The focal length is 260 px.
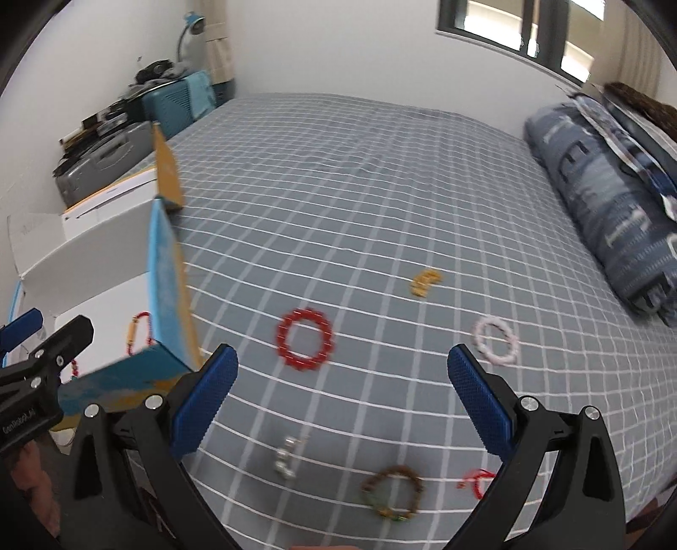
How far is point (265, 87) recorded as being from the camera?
994 mm

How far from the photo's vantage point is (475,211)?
0.520m

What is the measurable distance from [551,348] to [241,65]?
60.92 inches

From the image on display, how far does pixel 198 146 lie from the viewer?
2.336 feet

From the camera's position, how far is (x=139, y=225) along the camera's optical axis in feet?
0.921

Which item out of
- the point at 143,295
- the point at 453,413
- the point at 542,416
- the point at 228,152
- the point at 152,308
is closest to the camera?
the point at 542,416

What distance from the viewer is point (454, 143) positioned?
0.752 meters

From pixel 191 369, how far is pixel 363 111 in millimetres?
1004

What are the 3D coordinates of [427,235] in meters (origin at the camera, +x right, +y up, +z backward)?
(0.145, 0.072, -0.443)

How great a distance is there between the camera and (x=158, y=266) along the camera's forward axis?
21.8 cm

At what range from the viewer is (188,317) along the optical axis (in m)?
0.277

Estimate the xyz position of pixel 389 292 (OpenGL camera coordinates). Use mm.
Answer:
(59, -22, -345)

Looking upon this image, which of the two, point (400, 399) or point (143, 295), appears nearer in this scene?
point (400, 399)

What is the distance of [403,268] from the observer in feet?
1.243

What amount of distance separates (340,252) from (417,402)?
0.240 metres

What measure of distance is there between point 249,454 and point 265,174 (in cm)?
56.4

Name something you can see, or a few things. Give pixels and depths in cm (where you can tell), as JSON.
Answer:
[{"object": "grey checked cover", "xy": [360, 191], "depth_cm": 53.3}, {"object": "brown bracelet", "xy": [394, 493]}, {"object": "rolled blue quilt", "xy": [614, 203]}, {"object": "red bead bracelet", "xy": [304, 341]}, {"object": "pink bracelet", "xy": [496, 342]}]

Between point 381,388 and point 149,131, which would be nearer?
point 381,388
